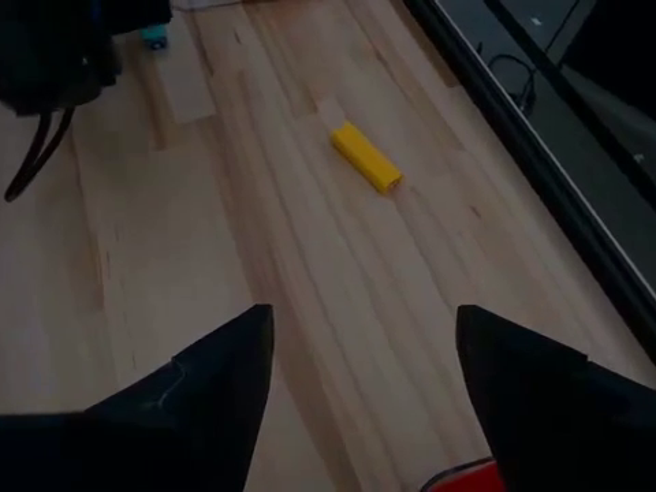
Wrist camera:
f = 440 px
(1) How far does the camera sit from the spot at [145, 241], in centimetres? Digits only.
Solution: 37
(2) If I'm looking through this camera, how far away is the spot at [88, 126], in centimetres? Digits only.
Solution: 42
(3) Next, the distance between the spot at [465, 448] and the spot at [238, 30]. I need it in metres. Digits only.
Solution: 0.47
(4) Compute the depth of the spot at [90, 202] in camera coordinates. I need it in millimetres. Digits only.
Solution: 387
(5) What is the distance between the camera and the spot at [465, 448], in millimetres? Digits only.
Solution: 313
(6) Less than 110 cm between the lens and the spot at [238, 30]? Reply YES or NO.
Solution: YES
